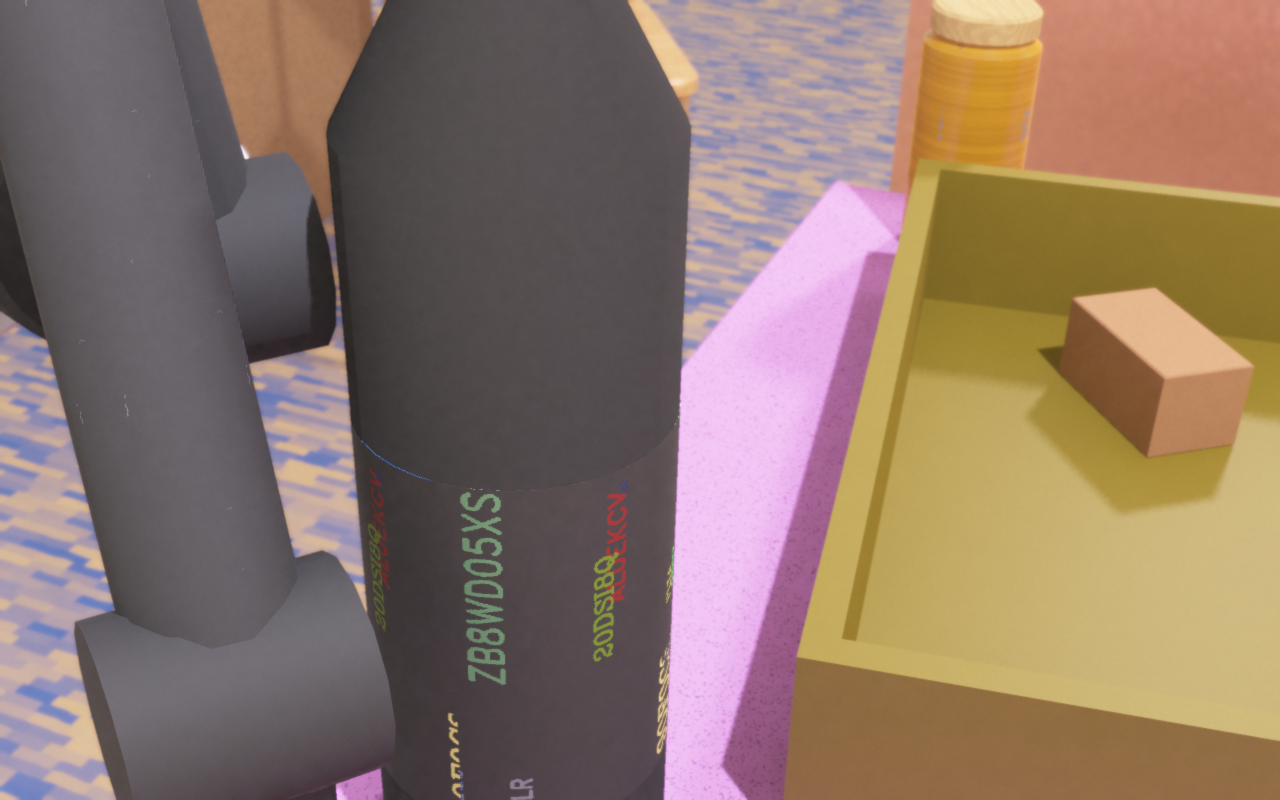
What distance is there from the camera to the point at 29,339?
245.6 centimetres

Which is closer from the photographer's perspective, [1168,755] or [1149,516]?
[1168,755]

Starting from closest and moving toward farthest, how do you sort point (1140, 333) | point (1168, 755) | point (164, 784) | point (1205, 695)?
point (164, 784), point (1168, 755), point (1205, 695), point (1140, 333)

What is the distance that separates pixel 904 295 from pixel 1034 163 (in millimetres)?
498

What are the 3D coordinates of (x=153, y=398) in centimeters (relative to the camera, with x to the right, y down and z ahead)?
(-10.4, 0.0, 33.1)

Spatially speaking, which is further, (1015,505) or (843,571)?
(1015,505)

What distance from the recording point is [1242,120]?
3.396ft

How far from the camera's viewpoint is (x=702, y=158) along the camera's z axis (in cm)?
317.0

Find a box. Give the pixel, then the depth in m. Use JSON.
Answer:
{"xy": [1155, 372], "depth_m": 0.667}

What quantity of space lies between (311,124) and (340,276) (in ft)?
8.124

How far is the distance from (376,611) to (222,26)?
7.294ft

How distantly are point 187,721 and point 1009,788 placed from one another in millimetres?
244

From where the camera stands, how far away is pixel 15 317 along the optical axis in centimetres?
45.5

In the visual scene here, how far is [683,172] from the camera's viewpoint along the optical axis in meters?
0.369

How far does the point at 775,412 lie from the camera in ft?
2.342

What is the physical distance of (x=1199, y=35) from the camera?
1.021 meters

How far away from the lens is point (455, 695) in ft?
1.362

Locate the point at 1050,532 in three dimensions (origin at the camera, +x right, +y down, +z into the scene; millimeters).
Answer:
(167, 54, 632)
